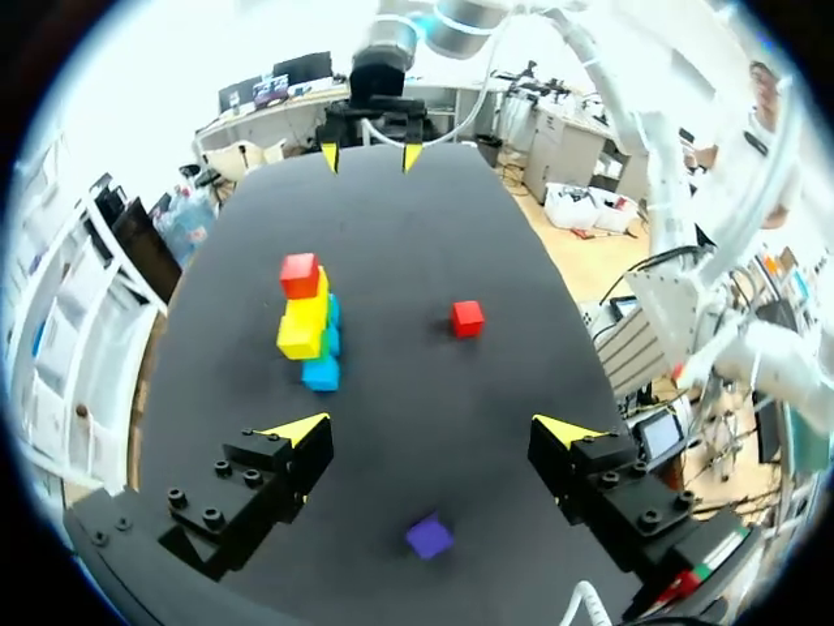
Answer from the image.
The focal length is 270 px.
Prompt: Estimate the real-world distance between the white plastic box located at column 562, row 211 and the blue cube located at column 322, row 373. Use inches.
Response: 76.7

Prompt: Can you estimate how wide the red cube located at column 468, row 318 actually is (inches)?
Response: 1.4

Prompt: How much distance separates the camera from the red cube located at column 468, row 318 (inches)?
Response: 12.3

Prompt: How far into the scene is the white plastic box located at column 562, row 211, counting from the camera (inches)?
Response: 66.3

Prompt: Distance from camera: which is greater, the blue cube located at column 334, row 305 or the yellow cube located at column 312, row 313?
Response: blue cube

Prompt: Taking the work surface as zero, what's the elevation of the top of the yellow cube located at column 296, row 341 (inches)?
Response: 3.5

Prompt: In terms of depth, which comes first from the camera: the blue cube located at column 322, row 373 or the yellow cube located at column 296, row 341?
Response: yellow cube

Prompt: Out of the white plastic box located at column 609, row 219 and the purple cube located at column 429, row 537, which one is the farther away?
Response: white plastic box

